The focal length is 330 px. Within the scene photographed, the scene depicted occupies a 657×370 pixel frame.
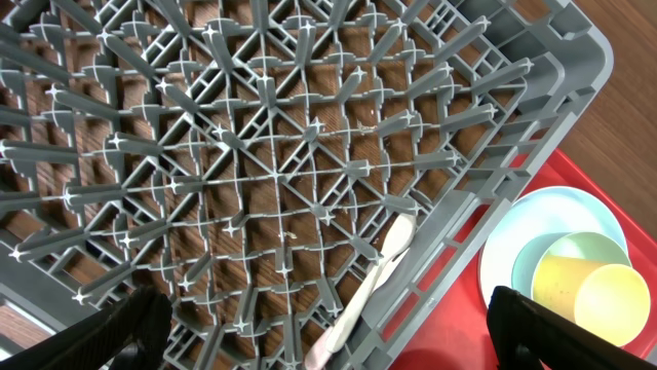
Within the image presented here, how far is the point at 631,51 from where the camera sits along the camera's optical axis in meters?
0.401

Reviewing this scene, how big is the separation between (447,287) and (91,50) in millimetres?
394

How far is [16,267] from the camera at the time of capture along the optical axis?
0.303 m

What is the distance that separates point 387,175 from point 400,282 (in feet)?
0.353

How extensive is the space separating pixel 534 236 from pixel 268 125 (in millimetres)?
317

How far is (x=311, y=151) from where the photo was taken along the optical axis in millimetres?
336

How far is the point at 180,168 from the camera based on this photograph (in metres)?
0.330

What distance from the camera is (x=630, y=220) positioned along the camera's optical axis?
1.265ft

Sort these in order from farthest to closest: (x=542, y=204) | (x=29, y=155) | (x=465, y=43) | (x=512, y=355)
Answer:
(x=542, y=204) > (x=465, y=43) > (x=29, y=155) > (x=512, y=355)

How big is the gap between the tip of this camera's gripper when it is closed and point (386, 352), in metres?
0.205

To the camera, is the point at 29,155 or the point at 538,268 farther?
the point at 538,268

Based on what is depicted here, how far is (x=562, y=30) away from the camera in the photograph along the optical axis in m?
0.299

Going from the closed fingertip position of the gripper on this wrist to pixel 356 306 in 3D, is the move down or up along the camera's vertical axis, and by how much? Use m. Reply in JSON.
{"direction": "down", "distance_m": 0.081}

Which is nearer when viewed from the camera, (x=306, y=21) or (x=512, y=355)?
(x=512, y=355)

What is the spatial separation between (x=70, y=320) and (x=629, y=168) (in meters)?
0.629

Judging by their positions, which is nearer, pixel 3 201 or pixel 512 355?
pixel 512 355

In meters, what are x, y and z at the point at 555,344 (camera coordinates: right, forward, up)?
(0.046, 0.067, -0.032)

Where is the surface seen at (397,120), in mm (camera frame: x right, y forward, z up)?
(64, 313, 61)

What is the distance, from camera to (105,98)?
324 millimetres

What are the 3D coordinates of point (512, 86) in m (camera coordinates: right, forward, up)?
(0.199, 0.360, 0.108)

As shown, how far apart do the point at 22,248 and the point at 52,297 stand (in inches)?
2.78

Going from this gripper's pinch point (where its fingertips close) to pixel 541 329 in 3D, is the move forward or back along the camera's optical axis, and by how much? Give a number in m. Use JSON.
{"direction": "back", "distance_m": 0.024}

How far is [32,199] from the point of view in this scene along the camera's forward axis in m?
0.305

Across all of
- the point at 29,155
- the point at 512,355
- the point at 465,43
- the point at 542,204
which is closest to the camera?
the point at 512,355

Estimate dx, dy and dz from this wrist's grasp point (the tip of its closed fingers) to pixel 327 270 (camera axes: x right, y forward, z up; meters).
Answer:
(-0.001, 0.255, -0.055)

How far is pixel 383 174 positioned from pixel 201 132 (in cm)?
18.8

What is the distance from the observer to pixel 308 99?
13.34 inches
